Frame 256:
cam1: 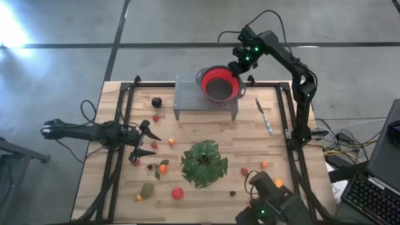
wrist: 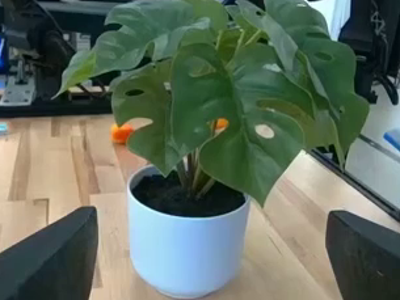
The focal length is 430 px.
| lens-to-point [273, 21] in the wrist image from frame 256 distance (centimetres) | 24.1 |
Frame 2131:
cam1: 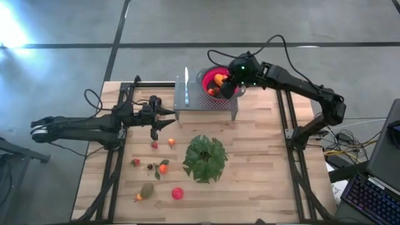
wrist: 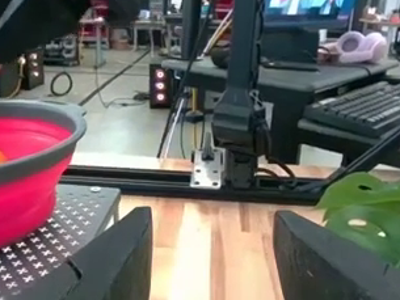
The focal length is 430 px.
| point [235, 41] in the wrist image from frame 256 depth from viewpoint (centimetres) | 25.1 |
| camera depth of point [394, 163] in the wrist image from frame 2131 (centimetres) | 85.6 |
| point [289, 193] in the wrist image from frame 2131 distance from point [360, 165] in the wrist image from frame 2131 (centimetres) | 12.0 |
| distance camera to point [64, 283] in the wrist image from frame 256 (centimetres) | 8.1 |
